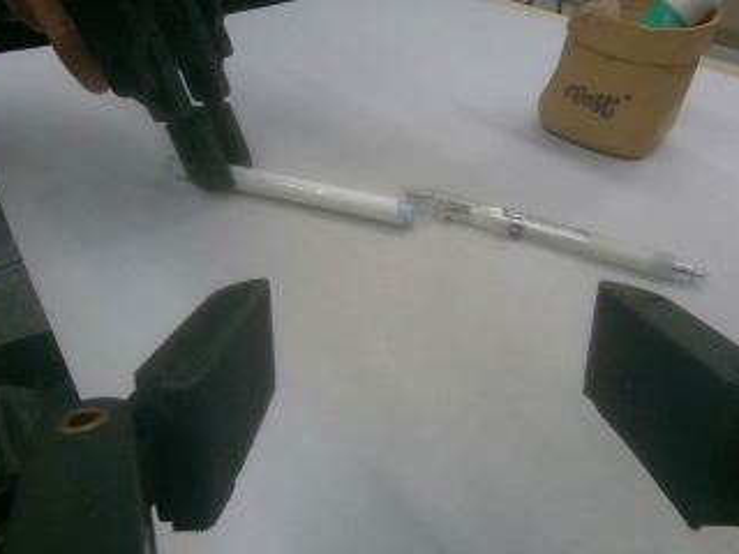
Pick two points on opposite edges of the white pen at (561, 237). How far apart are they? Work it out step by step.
Actual size ≈ 14.7 cm
Edge pixels: (406, 195), (703, 276)
Size in the image = √((703 − 406)² + (276 − 195)²) = 308 px
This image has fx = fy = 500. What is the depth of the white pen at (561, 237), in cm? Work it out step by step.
Depth = focal length × actual size / size in the image = 500 × 14.7 / 308 = 23.9 cm
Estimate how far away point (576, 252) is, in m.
0.244
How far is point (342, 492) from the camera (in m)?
0.158
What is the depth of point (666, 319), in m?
0.082
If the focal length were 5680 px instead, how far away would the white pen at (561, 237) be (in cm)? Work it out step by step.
Depth = focal length × actual size / size in the image = 5680 × 14.7 / 308 = 271.1 cm
